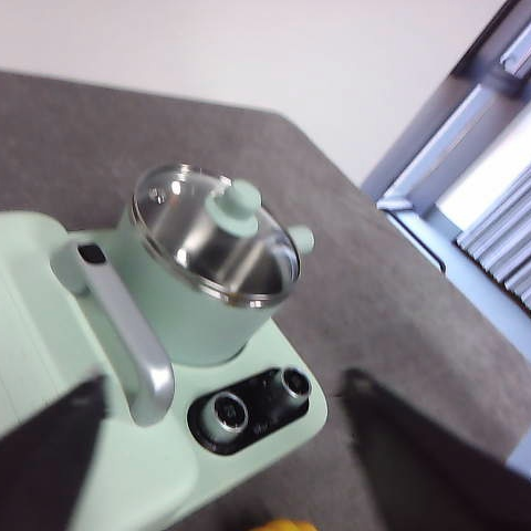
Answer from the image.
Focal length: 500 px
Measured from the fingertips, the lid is 0.267 metres away.
